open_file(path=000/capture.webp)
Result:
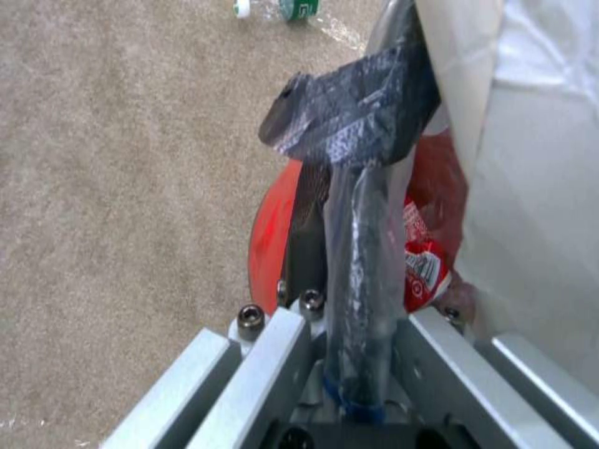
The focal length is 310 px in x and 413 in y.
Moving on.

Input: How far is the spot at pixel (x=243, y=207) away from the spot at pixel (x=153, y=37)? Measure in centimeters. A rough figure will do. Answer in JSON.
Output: {"result_cm": 25}
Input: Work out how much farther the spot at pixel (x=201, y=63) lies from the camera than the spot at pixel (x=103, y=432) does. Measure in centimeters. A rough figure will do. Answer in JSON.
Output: {"result_cm": 17}
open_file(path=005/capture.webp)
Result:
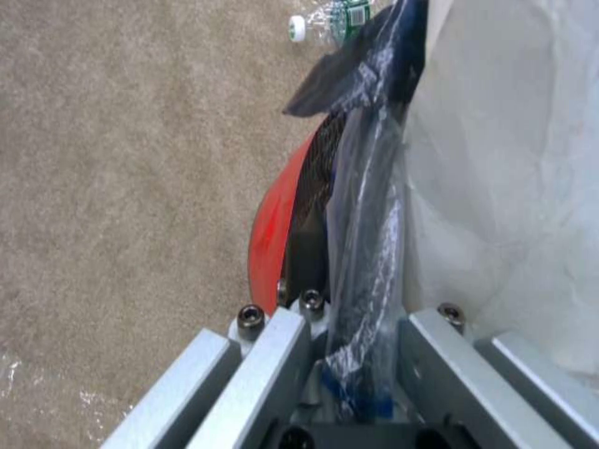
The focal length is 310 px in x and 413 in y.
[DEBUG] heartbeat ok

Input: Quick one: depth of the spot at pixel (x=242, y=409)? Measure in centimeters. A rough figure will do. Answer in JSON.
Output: {"result_cm": 7}
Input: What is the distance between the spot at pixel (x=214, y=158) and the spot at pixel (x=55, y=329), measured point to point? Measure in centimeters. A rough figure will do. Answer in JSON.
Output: {"result_cm": 25}
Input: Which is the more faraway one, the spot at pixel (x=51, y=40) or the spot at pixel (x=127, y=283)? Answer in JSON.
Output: {"result": "spot at pixel (x=51, y=40)"}
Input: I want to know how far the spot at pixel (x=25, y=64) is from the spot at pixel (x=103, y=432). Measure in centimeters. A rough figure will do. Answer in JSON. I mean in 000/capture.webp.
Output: {"result_cm": 37}
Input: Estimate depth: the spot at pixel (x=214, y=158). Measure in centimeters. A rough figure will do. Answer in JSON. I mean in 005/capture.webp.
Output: {"result_cm": 46}
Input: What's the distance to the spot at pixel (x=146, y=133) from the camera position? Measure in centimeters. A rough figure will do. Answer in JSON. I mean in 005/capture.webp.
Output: {"result_cm": 44}
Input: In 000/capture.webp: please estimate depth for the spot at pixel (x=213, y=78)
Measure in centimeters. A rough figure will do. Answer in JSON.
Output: {"result_cm": 49}
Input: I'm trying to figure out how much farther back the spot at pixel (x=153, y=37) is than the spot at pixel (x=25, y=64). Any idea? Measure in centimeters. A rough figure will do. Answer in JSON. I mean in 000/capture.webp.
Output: {"result_cm": 8}
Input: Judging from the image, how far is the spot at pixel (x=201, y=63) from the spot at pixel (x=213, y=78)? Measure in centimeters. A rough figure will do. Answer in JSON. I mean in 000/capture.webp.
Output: {"result_cm": 3}
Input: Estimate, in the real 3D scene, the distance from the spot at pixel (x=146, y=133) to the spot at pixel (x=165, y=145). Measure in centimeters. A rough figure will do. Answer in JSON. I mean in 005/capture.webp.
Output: {"result_cm": 3}
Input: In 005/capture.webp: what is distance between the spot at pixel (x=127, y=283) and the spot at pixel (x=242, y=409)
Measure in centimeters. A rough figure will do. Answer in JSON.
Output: {"result_cm": 37}
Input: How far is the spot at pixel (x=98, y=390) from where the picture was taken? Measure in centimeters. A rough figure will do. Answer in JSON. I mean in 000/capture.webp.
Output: {"result_cm": 33}
